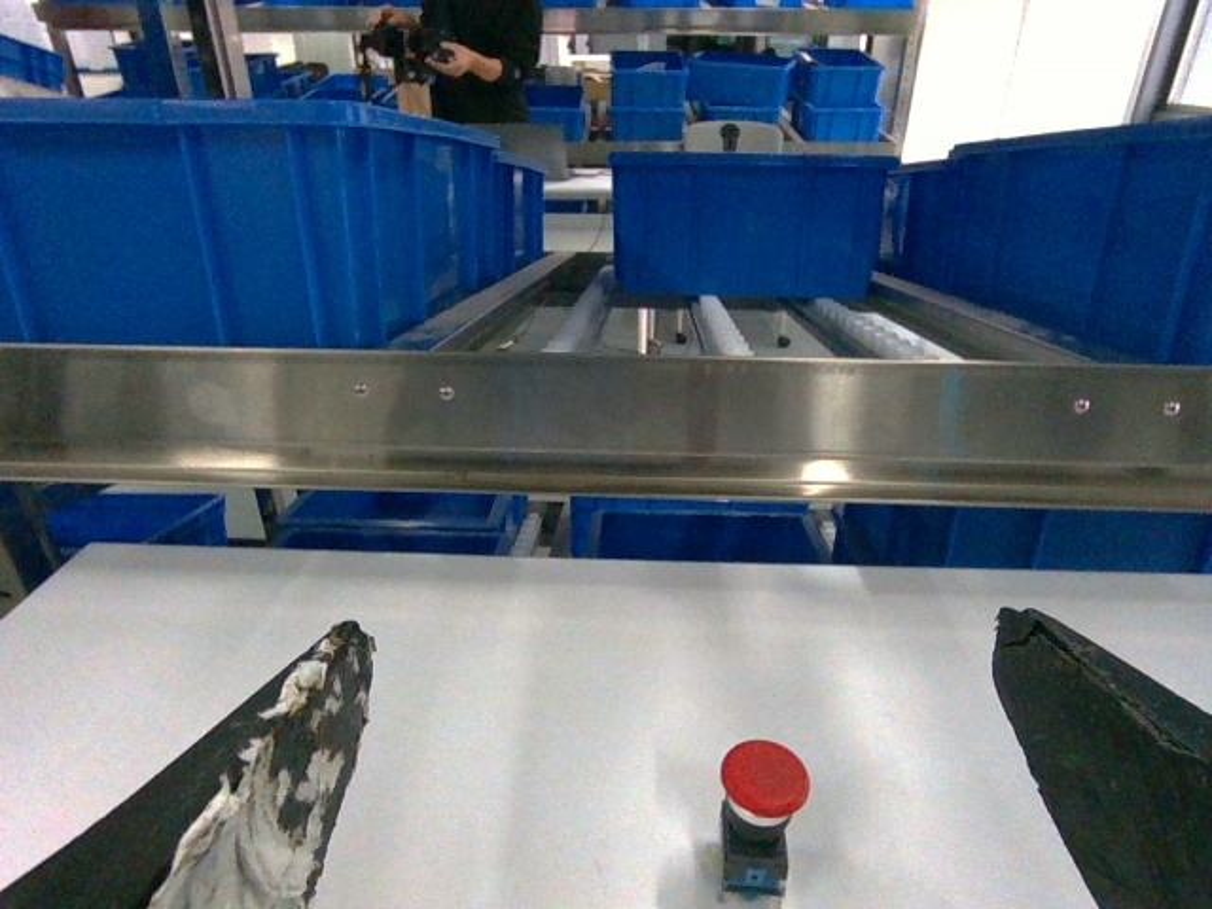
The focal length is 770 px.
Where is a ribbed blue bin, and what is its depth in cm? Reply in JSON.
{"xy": [764, 226], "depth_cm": 92.2}
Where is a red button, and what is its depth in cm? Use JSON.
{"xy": [764, 775], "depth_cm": 32.9}
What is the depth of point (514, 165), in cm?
99.0
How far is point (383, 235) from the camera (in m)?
0.524
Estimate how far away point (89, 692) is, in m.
0.470
